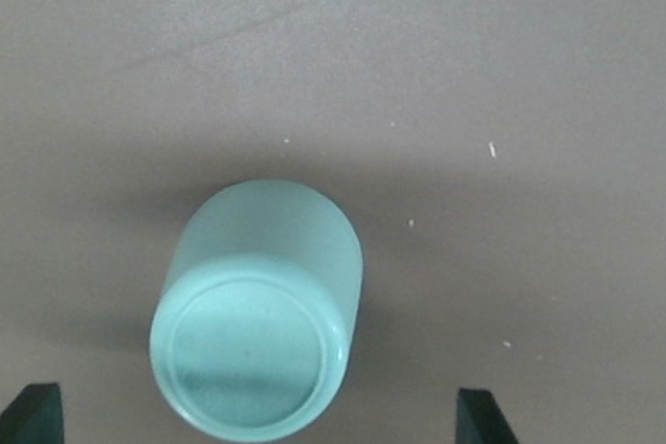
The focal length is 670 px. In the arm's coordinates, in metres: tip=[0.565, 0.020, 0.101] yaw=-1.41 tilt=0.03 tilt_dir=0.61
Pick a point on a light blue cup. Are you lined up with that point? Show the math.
Light blue cup: at (254, 323)
Spot straight below the gripper: (271, 368)
Error right in the picture ≈ -0.004 m
Error up in the picture ≈ 0.013 m
Picture right, in the arm's axes = (cos(yaw), sin(yaw)) = (cos(-1.41), sin(-1.41)) = (0.160, -0.987)
Picture up, in the arm's axes = (-sin(yaw), cos(yaw)) = (0.987, 0.160)
Move = error right × picture right + error up × picture up = -0.004 × (0.160, -0.987) + 0.013 × (0.987, 0.160) = (0.012, 0.006) m
Goal = tip + move = (0.565, 0.020) + (0.012, 0.006) = (0.577, 0.026) m
Length of the move = √(0.012² + 0.006²) = 0.013 m
Lined up (within 0.02 m)? 0.013 < 0.02, so yes
